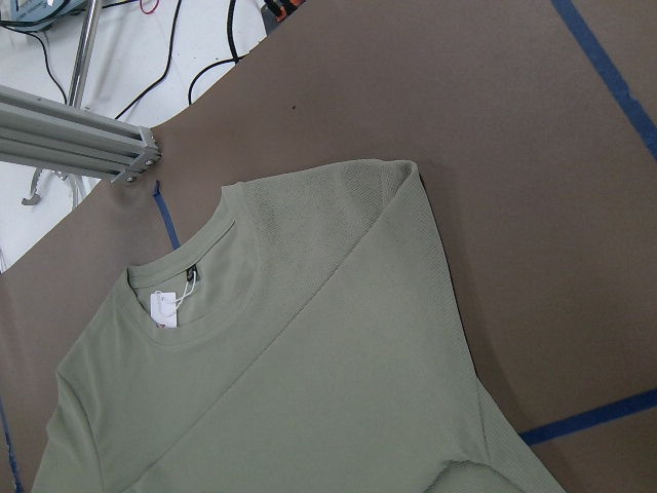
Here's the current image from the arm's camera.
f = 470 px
The 3D distance between point x=509, y=358 and point x=191, y=23 comes to 0.582m.
Checking point x=509, y=358 against point x=240, y=401, the farther from the camera turns out to be point x=240, y=401.
In this image, the depth of point x=226, y=356 is roughly 0.459m.
In camera coordinates, point x=275, y=137 has a depth of 0.442m.
The distance from the camera to point x=191, y=23 comes out to 0.643m.
Along the camera's viewing axis, point x=561, y=127 is 0.325m out.
The depth of point x=210, y=134 is 0.480m.
